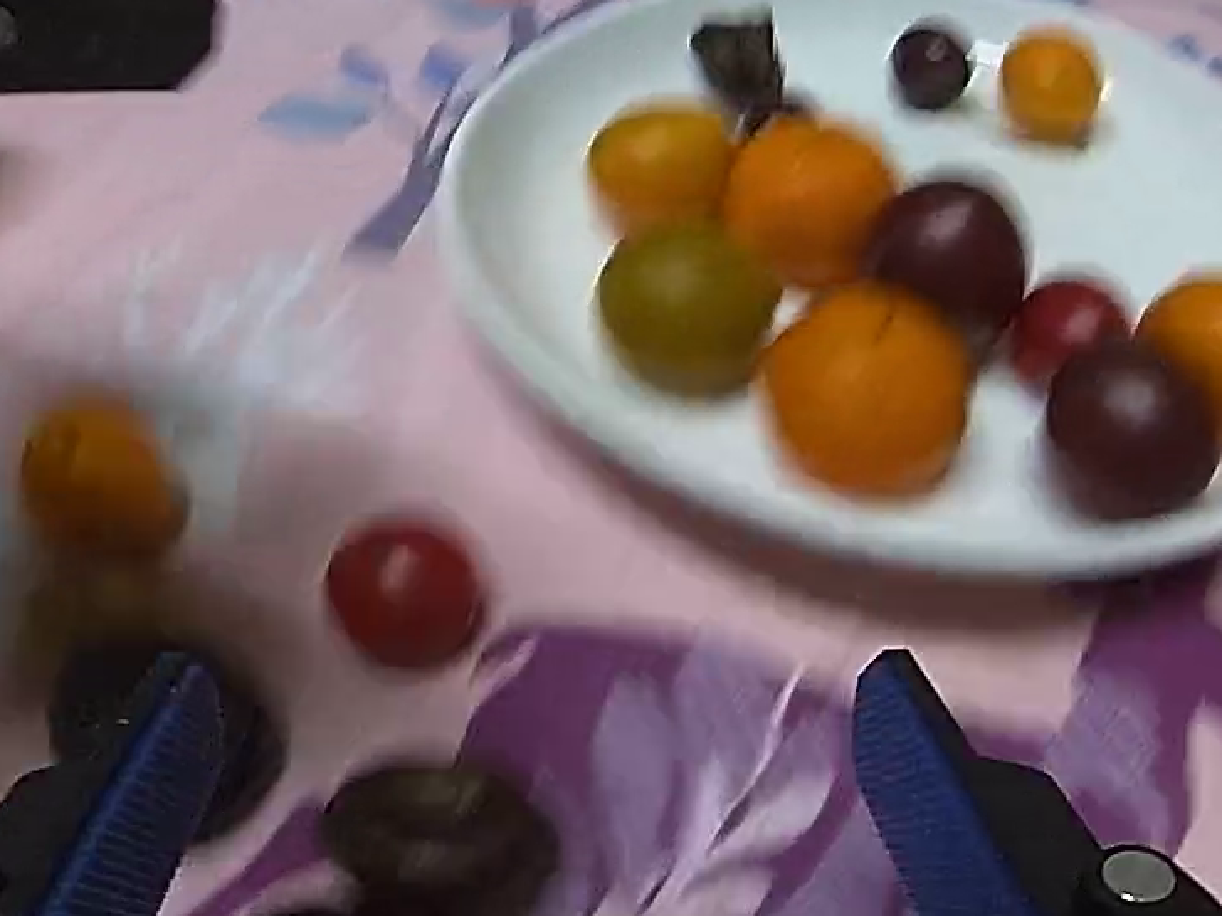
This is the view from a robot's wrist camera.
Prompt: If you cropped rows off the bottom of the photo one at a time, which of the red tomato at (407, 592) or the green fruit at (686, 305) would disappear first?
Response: the red tomato

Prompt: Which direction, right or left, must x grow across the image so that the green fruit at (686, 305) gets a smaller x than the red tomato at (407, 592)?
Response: left

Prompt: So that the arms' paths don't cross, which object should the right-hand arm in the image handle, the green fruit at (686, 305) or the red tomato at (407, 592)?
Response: the green fruit

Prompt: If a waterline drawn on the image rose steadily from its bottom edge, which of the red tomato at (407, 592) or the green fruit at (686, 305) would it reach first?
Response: the red tomato

